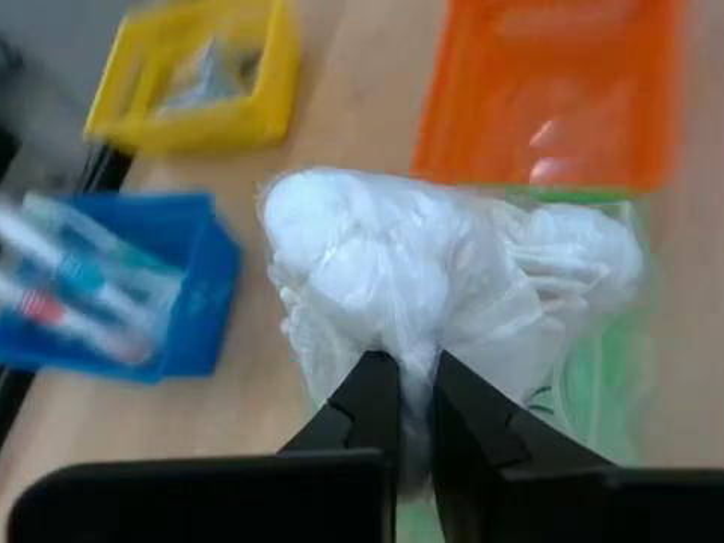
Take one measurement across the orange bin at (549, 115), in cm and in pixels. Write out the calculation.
Real span: about 12.7 cm
Edge pixels: (433, 88), (674, 96)
Span in pixels = sqrt((674 - 433)^2 + (96 - 88)^2) = 241 px
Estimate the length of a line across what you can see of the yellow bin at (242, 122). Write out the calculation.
Real span: about 14.8 cm
Edge pixels: (103, 77), (296, 77)
Span in pixels = 296 - 103 = 193 px
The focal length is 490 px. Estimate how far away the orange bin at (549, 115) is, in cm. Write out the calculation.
Depth = focal length * real span / span in pixels = 490 * 12.7 / 241 = 25.8 cm
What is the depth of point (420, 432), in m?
0.090
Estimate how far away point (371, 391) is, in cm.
8.0
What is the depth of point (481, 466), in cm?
6.2
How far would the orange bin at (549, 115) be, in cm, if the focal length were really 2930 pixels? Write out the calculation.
Depth = focal length * real span / span in pixels = 2930 * 12.7 / 241 = 154.4 cm
